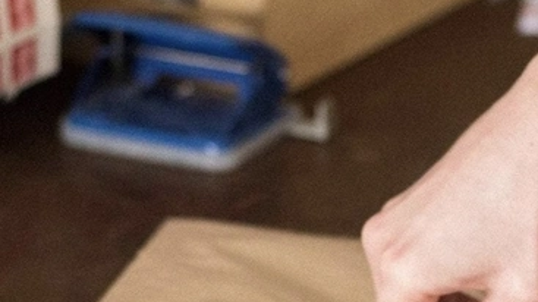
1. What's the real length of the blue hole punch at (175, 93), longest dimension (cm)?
11
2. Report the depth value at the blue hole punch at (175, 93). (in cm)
133
